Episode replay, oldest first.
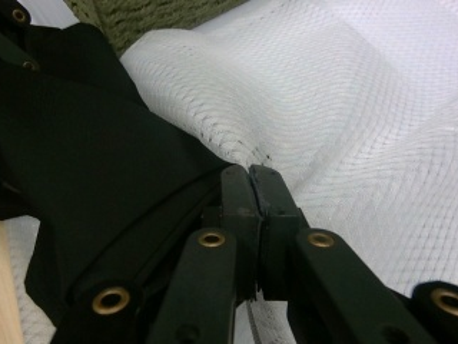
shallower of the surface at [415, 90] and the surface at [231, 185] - the surface at [231, 185]
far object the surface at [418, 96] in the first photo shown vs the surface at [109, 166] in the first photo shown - the surface at [418, 96] in the first photo shown
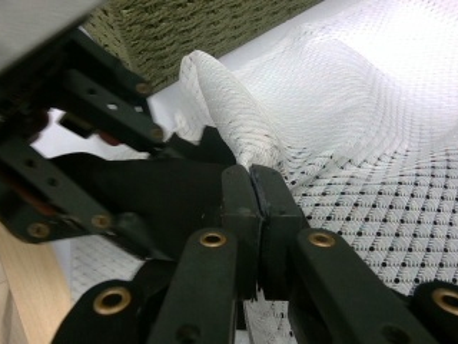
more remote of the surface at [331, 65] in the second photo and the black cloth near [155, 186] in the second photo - the surface at [331, 65] in the second photo
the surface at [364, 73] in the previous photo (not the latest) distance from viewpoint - 27.6 centimetres
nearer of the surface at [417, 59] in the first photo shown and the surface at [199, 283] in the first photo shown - the surface at [199, 283] in the first photo shown
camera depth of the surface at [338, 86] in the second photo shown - 28.8 centimetres
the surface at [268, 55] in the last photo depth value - 31.3 centimetres
